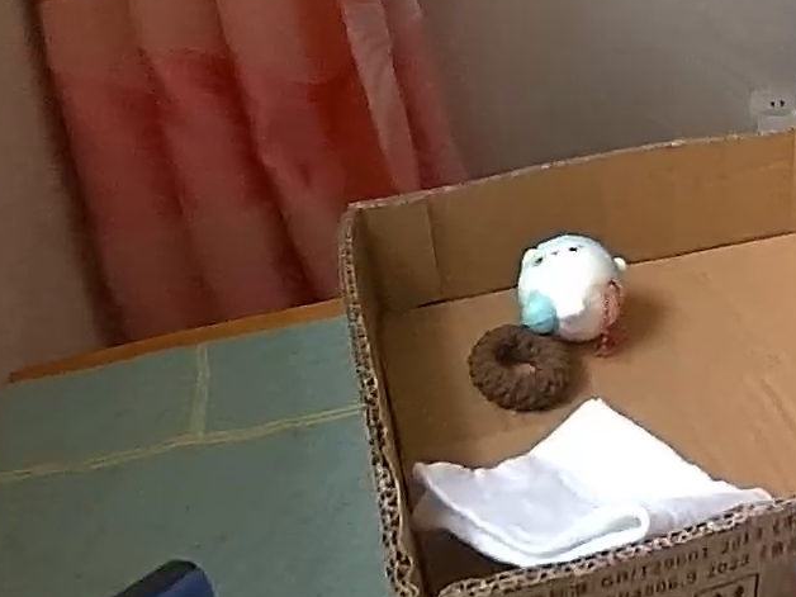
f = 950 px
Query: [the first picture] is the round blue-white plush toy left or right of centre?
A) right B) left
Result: A
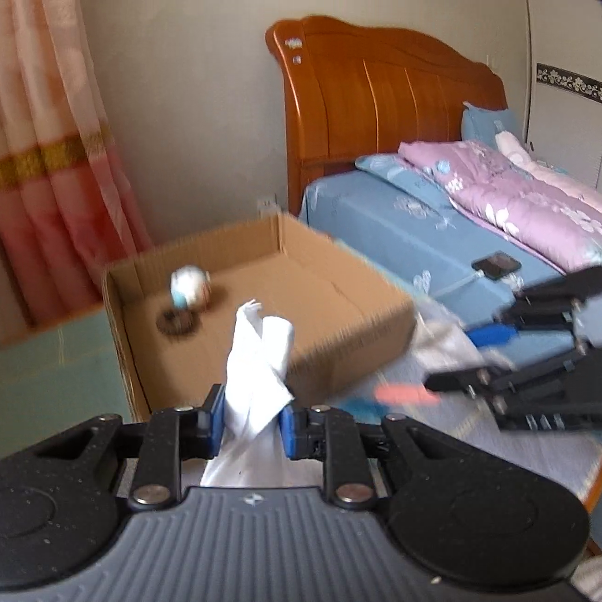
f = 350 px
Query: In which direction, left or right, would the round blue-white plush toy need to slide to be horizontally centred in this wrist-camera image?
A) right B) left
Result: A
